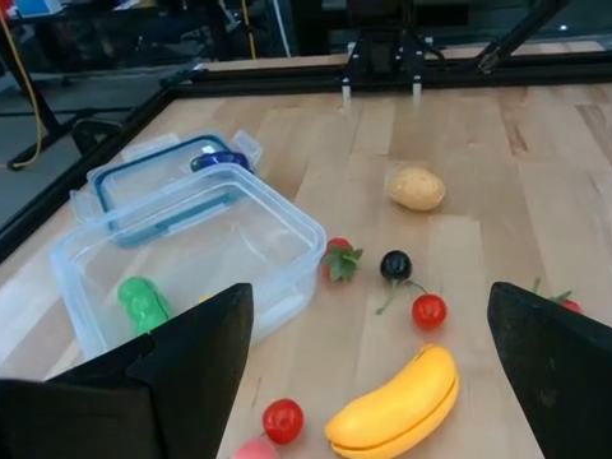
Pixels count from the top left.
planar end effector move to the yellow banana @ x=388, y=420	right by 2.4 cm and down by 11.9 cm
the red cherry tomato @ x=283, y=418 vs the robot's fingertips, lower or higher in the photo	lower
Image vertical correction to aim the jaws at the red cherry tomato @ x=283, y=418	down
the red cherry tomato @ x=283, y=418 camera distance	24.4 cm
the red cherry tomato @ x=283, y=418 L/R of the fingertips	left
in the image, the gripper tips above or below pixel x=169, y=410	above
